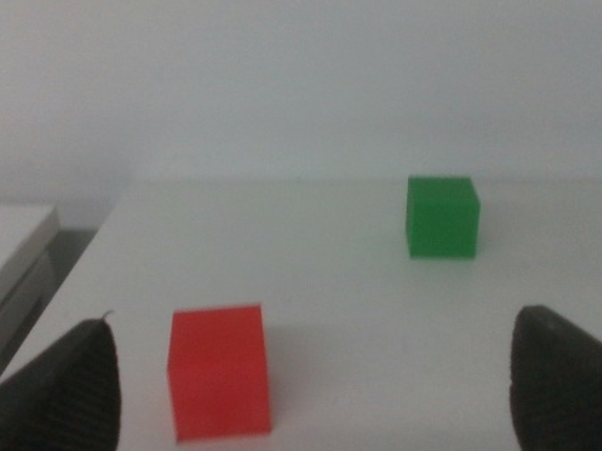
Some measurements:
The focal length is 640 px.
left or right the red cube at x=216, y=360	Left.
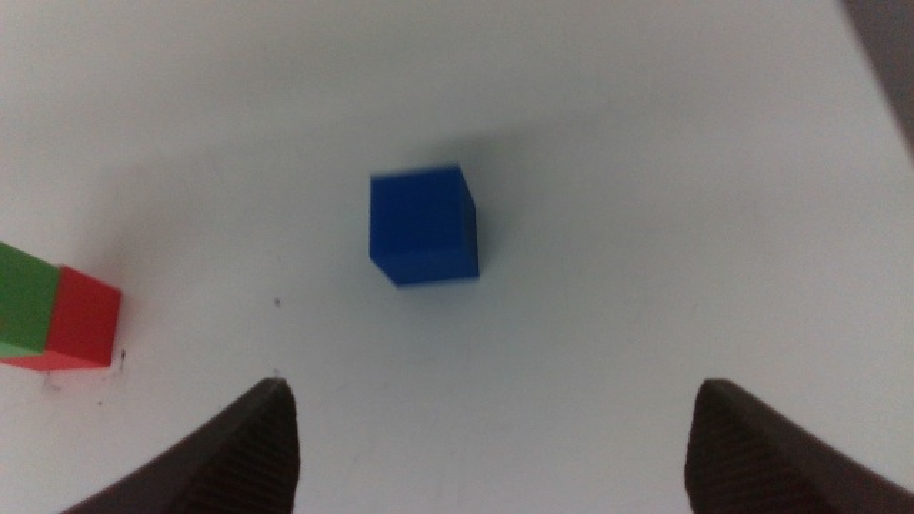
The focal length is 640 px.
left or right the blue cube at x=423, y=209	Left.
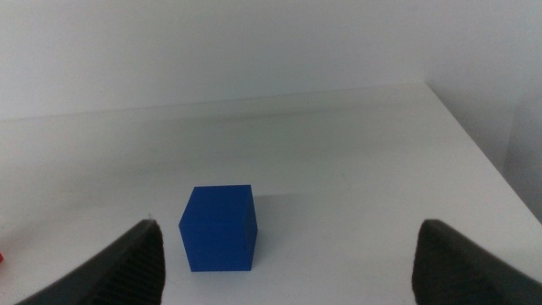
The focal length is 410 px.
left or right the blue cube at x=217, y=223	Left.
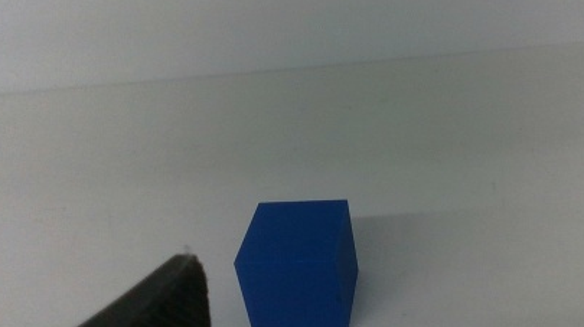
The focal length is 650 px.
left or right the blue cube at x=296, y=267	Left.
